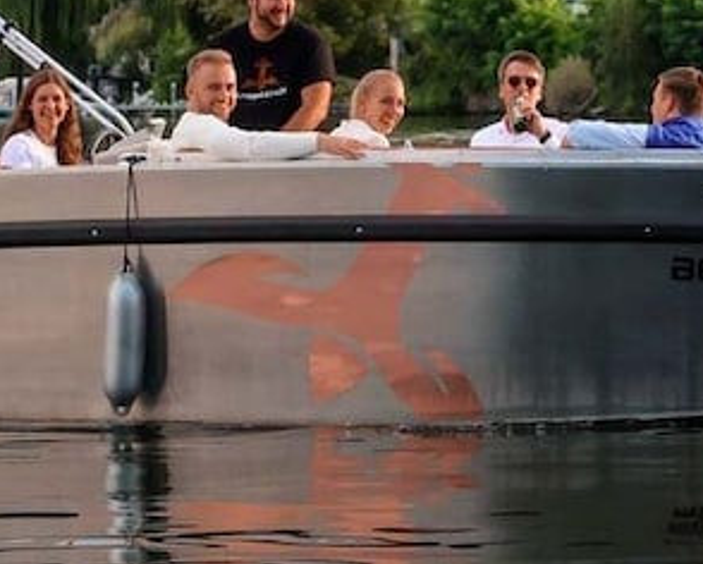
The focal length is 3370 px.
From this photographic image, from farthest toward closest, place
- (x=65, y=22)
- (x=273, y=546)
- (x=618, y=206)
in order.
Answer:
(x=65, y=22), (x=618, y=206), (x=273, y=546)

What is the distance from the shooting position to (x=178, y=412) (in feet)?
41.5

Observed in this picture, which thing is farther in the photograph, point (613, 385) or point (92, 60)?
point (92, 60)

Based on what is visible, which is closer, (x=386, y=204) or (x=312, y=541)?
(x=312, y=541)

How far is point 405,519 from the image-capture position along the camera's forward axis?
10673 millimetres

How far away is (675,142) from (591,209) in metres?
0.65

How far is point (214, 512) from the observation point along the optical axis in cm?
1090

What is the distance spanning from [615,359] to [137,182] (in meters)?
1.87

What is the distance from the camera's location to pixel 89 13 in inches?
2972

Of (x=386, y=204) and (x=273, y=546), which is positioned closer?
(x=273, y=546)

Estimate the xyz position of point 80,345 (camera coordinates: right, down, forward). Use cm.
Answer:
(-103, 24, 1273)

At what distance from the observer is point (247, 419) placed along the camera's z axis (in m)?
12.6

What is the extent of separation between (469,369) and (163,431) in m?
1.19

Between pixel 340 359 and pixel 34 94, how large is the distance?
6.15 feet

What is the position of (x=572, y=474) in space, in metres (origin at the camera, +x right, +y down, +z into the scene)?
(0.76, 0.66, 11.68)

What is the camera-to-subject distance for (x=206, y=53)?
12466mm

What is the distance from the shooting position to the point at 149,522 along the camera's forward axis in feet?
35.1

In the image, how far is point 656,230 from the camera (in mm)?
12078

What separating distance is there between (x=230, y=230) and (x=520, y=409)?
127cm

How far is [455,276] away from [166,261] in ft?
3.53

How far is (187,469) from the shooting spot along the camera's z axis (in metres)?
11.9

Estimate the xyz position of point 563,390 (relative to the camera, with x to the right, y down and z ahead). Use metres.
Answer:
(0.78, 0.40, 12.43)

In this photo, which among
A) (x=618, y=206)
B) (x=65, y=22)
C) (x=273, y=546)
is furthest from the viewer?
(x=65, y=22)
